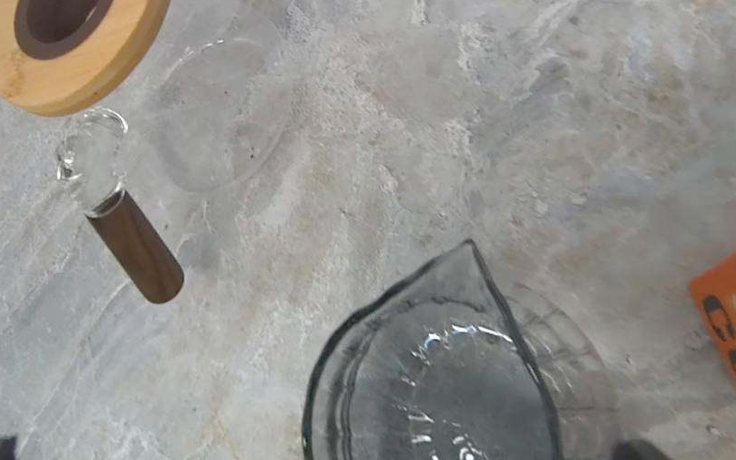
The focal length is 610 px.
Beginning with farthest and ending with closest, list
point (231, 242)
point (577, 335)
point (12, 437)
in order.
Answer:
point (12, 437) → point (231, 242) → point (577, 335)

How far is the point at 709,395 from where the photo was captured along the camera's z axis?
0.255 m

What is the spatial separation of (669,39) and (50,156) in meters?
0.376

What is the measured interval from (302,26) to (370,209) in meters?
0.118

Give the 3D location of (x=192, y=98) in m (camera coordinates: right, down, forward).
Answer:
(-0.112, -0.078, 0.371)

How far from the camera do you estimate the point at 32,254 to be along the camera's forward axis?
388 mm

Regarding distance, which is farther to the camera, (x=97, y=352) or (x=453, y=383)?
(x=97, y=352)

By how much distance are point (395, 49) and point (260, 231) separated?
119 millimetres

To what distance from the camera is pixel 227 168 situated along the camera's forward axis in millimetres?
351

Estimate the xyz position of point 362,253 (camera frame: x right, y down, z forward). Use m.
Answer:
(-0.005, 0.009, 0.313)

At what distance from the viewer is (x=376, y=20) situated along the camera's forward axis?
33.7 cm

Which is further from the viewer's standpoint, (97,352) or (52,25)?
(97,352)

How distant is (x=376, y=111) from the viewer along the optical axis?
1.069 feet

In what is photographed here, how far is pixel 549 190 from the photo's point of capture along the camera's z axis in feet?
0.946

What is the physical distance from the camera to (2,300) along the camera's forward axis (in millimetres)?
388

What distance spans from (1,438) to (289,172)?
0.223 metres

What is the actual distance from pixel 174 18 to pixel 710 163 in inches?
12.54

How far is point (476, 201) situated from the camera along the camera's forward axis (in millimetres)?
298

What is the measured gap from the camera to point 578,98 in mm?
292

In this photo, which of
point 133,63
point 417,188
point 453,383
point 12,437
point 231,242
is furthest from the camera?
point 12,437

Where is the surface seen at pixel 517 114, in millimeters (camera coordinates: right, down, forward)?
(71, -54, 300)

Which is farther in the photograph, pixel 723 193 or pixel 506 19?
pixel 506 19

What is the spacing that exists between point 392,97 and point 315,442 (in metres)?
0.178
